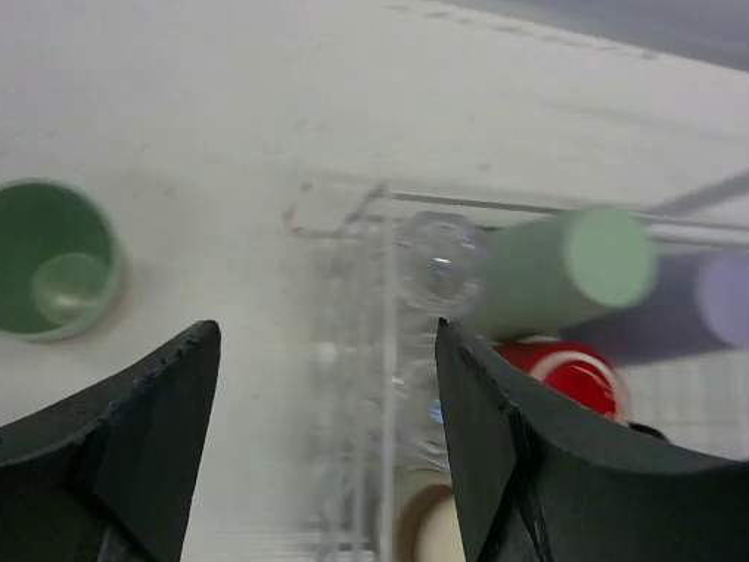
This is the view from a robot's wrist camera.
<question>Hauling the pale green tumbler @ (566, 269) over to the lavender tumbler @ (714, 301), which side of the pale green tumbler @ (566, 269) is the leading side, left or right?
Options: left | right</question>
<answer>right</answer>
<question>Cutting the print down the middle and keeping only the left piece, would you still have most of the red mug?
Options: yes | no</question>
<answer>no</answer>
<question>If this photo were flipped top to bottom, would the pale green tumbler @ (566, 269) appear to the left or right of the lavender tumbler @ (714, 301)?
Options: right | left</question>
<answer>left</answer>
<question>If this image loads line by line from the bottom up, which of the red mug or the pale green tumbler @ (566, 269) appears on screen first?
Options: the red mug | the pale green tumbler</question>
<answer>the red mug</answer>
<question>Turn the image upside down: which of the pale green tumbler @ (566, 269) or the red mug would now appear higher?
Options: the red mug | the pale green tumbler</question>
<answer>the red mug</answer>
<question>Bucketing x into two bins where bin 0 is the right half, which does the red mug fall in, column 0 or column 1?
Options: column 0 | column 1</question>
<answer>column 0</answer>
